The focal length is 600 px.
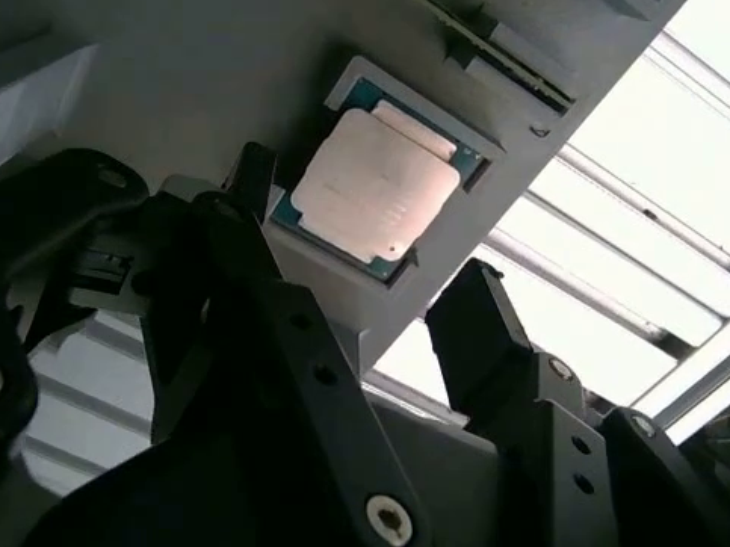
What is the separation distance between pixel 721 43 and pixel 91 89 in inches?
7.78

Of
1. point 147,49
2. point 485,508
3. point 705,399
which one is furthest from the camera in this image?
point 705,399

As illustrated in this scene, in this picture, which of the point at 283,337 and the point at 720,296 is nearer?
the point at 283,337

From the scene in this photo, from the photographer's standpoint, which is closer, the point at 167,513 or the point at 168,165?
the point at 167,513

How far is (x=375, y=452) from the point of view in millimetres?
70

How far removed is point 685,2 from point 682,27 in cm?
1.3

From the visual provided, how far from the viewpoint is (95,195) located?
0.307ft

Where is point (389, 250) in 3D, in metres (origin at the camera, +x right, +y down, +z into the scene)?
(0.008, -0.008, 0.198)

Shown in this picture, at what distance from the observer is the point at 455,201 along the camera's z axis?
204 mm

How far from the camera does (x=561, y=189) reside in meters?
0.21

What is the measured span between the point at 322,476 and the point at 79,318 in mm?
52

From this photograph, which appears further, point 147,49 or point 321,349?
point 147,49

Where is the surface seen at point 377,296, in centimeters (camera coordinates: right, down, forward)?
(0.4, 0.9, 22.4)

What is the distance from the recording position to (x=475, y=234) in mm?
213

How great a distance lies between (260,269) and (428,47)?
0.11m

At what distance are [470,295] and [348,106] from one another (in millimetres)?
70

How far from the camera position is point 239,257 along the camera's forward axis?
9.8cm

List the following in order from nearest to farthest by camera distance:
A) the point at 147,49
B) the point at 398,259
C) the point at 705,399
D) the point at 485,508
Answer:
the point at 485,508 < the point at 147,49 < the point at 398,259 < the point at 705,399

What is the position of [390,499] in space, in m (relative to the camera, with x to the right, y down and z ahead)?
(0.003, 0.024, 0.065)

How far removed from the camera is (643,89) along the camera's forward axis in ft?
0.64

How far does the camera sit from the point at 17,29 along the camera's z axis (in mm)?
171

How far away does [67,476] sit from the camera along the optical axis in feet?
0.91

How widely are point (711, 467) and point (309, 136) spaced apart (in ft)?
5.07
